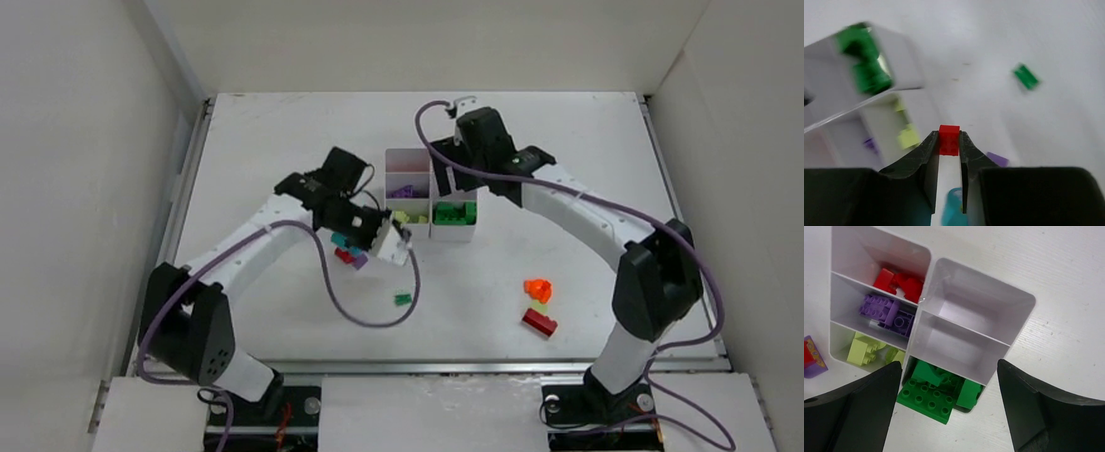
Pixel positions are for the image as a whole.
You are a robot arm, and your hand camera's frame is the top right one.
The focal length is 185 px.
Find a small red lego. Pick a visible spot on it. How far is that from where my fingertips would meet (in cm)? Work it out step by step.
Where the fingertips would meet: pixel (948, 135), depth ~ 14.9 cm
Small red lego: pixel (949, 139), depth ~ 13.6 cm
Ahead = object depth - fingertip depth = 13.6 - 14.9 = -1.3 cm
Right of the fingertips ~ 0.1 cm
Down from the fingertips ~ 0.1 cm
Total distance = sqrt(ahead**2 + right**2 + down**2) = sqrt((-1.3)**2 + 0.1**2 + 0.1**2) = 1.3 cm
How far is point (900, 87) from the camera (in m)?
0.246
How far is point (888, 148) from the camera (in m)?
0.246
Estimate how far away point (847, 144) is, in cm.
25.4
